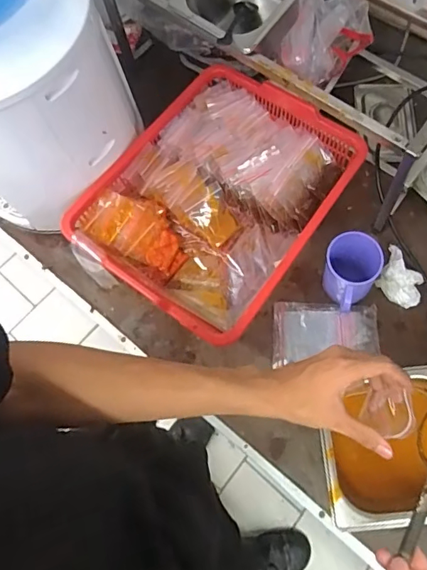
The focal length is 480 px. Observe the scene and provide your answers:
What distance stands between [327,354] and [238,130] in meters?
0.434

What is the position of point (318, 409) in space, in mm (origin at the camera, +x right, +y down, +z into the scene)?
(105, 120, 488)

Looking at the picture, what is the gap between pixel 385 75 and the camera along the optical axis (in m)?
0.833

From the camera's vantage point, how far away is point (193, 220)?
777mm

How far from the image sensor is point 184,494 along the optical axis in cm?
49.8

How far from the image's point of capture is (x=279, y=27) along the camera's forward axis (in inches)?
26.49

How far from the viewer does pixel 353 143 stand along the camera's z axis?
28.16 inches

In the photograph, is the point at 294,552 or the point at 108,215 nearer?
the point at 108,215

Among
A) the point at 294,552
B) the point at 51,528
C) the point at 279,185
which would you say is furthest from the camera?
the point at 294,552

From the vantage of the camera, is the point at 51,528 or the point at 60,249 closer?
the point at 51,528

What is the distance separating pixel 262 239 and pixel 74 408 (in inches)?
16.61

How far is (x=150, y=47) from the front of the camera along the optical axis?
2.977 feet

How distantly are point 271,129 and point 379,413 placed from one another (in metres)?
0.474

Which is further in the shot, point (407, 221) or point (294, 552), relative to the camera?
point (294, 552)

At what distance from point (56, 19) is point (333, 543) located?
1.339 metres

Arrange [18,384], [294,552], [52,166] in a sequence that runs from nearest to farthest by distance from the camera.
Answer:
[18,384] → [52,166] → [294,552]

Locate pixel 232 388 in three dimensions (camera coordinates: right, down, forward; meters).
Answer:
(0.020, 0.100, 0.501)

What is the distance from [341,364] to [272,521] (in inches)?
41.09

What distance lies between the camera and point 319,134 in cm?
75.3

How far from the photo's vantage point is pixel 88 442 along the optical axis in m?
0.435

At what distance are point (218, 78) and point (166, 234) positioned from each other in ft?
0.935

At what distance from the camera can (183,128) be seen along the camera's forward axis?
2.562ft

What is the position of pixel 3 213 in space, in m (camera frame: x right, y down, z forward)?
(-0.342, -0.122, 0.820)
